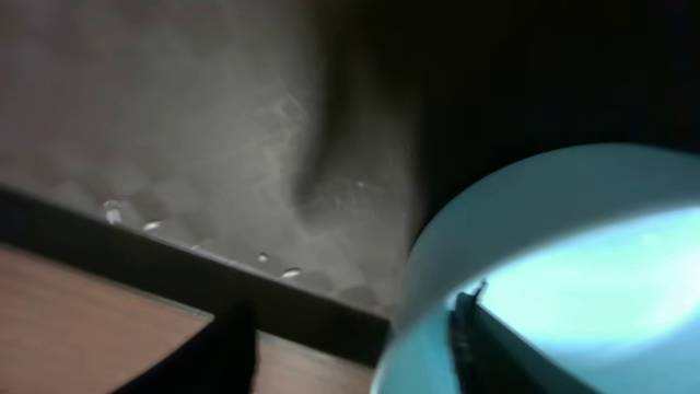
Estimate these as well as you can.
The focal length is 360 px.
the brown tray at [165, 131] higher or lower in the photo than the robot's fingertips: higher
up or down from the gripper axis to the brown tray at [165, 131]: up
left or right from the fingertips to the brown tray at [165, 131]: left
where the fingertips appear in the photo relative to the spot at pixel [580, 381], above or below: above
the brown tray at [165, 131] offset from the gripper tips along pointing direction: 3.1 centimeters
